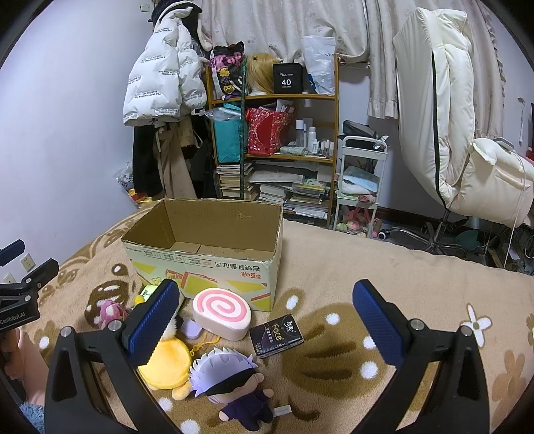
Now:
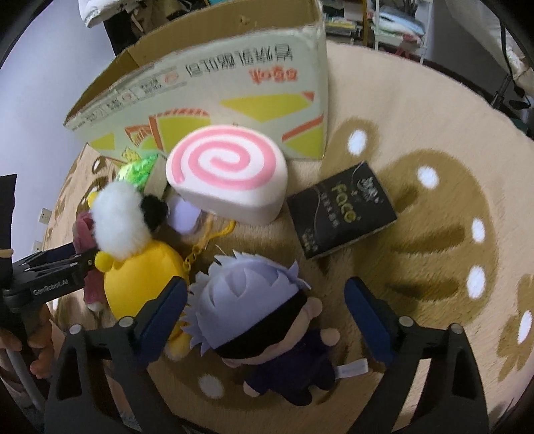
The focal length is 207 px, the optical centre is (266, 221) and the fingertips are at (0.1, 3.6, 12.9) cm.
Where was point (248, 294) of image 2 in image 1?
[229, 363]
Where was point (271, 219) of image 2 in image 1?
[240, 338]
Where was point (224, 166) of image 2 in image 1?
[222, 309]
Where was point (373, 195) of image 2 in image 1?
[291, 329]
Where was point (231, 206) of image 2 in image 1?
[223, 327]
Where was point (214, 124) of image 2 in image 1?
[219, 287]
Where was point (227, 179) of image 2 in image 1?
[223, 315]
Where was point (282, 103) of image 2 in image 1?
[252, 286]
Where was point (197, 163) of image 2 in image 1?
[210, 305]
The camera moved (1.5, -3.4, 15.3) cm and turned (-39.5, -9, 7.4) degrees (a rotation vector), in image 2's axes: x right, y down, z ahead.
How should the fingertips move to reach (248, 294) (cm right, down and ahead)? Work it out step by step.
Same point in image 1: (229, 363)
Lens distortion: too large to triangulate
Depth ~ 10.1 cm
Right of the camera = (x - centre x) * depth / focal length = (248 - 266) * 10.1 / 207 = -0.9 cm
Down from the camera = (y - centre y) * depth / focal length = (294 - 221) * 10.1 / 207 = 3.6 cm
Offset = (right, down, depth) - fingertips = (-0.9, 3.6, 10.1) - (0.1, 3.6, 12.9) = (-1.0, 0.0, -2.8) cm
Between the fingers? maybe
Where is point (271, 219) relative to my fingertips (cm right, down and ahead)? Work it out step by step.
Same point in image 1: (240, 338)
Lens distortion: too large to triangulate
Depth ~ 14.9 cm
Right of the camera = (x - centre x) * depth / focal length = (271 - 266) * 14.9 / 207 = 0.4 cm
Down from the camera = (y - centre y) * depth / focal length = (219 - 221) * 14.9 / 207 = -0.1 cm
Offset = (right, down, depth) - fingertips = (0.4, -0.1, 14.9) - (0.1, 3.6, 12.9) = (0.3, -3.7, 2.0) cm
Between the fingers? no
